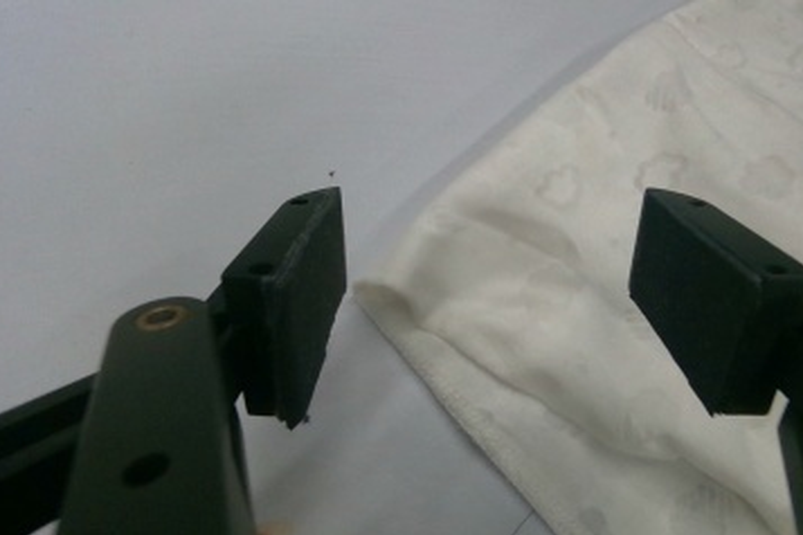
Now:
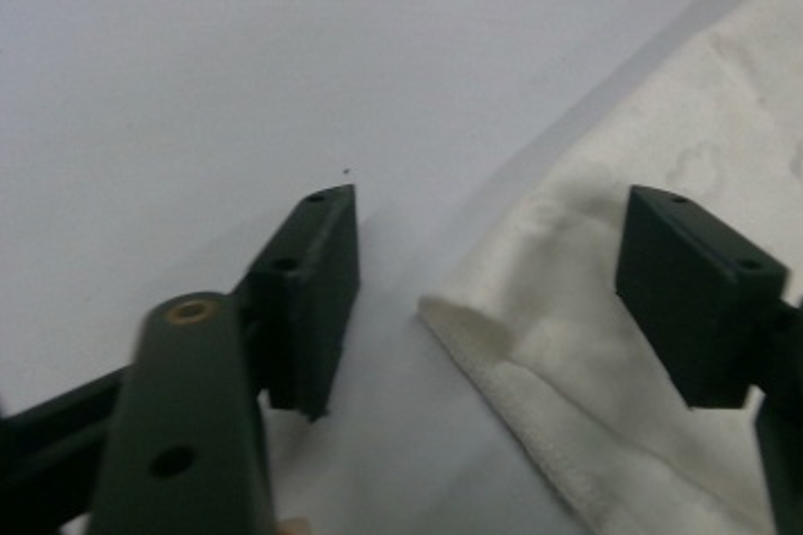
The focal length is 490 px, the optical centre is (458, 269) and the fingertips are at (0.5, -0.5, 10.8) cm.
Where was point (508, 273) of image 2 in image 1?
[414, 261]
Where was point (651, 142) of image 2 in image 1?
[523, 166]
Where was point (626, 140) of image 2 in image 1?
[503, 165]
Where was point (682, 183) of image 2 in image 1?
[548, 195]
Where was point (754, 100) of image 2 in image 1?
[607, 132]
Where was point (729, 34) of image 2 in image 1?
[589, 84]
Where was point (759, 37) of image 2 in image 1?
[609, 87]
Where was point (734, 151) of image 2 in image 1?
[590, 171]
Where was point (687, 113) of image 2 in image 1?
[552, 144]
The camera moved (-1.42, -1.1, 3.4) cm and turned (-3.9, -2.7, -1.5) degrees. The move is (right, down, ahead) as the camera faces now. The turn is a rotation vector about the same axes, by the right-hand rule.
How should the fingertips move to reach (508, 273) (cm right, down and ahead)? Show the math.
Same point in image 1: (414, 261)
Lens distortion: small
Without the rotation = (414, 261) rotated by (3.9, 2.7, 1.5) degrees = (438, 227)
Disparity in x = 438 - 508 = -70 px
Pixels from centre = 438 - 458 = -20 px
Depth = (focal length · move right - pixels from centre · move ahead) / disparity = (490 · (-1.42) - (-20) · 3.4) / (-70) = (-695.8 - (-68)) / (-70) = -627.8 / (-70) = 9.0 cm
Right of the camera = (x - centre x) · depth / focal length = (508 - 458) · 9.0 / 490 = 0.9 cm
Down from the camera = (y - centre y) · depth / focal length = (273 - 269) · 9.0 / 490 = 0.1 cm
Offset = (right, down, depth) - fingertips = (0.9, 0.1, 9.0) - (0.5, -0.5, 10.8) = (0.4, 0.6, -1.8) cm
Between the fingers? yes
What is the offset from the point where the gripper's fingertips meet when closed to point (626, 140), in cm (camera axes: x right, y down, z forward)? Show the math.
Same point in image 1: (503, 165)
Lens distortion: small
Without the rotation = (503, 165) rotated by (3.9, 2.7, 1.5) degrees = (531, 130)
Disparity in x = 531 - 626 = -95 px
Pixels from centre = 531 - 458 = 73 px
Depth = (focal length · move right - pixels from centre · move ahead) / disparity = (490 · (-1.42) - 73 · 3.4) / (-95) = (-695.8 - 248.2) / (-95) = -944 / (-95) = 9.9 cm
Right of the camera = (x - centre x) · depth / focal length = (626 - 458) · 9.9 / 490 = 3.4 cm
Down from the camera = (y - centre y) · depth / focal length = (140 - 269) · 9.9 / 490 = -2.6 cm
Offset = (right, down, depth) - fingertips = (3.4, -2.6, 9.9) - (0.5, -0.5, 10.8) = (2.9, -2.1, -0.9) cm
Between the fingers? no
